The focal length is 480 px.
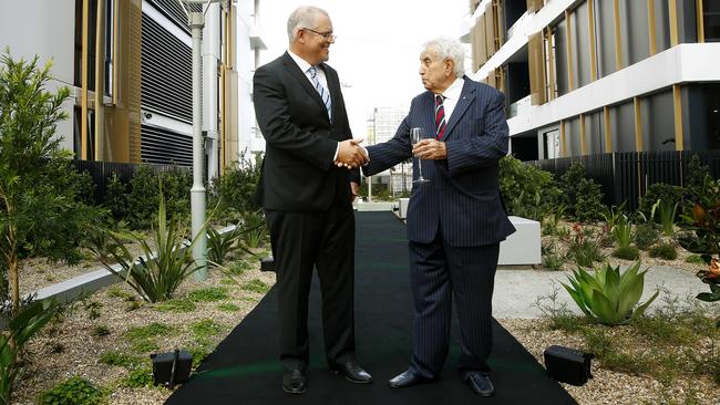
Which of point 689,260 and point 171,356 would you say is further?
point 689,260

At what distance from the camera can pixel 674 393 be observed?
2.48 metres

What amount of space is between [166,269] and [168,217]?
5350 mm

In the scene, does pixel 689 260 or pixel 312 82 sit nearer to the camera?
pixel 312 82

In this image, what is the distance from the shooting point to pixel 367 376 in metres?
2.67

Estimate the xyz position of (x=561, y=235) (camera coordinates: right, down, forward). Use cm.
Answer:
(339, 55, 816)

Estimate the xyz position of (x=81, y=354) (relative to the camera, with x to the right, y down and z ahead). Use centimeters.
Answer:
(-178, 97, 309)

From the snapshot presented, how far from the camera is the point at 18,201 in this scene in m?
2.67

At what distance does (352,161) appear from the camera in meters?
2.50

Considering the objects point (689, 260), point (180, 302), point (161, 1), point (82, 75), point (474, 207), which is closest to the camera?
point (474, 207)

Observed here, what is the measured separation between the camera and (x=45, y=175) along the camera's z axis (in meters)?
2.83

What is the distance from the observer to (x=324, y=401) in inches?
96.3

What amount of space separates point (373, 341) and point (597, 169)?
1040 cm

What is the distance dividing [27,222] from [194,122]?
3550 millimetres

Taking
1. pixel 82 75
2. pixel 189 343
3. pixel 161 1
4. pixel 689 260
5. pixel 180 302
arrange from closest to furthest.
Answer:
pixel 189 343 < pixel 180 302 < pixel 689 260 < pixel 82 75 < pixel 161 1

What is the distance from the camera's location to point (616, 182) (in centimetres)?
1116

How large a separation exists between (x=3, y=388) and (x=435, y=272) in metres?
2.12

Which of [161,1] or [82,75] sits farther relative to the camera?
[161,1]

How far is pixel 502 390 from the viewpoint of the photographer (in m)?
2.57

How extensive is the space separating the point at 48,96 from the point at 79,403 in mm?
1732

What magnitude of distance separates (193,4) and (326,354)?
15.2 ft

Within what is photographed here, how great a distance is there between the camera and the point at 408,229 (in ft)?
8.55

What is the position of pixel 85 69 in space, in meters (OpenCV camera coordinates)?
(-5.68, -2.76, 10.01)
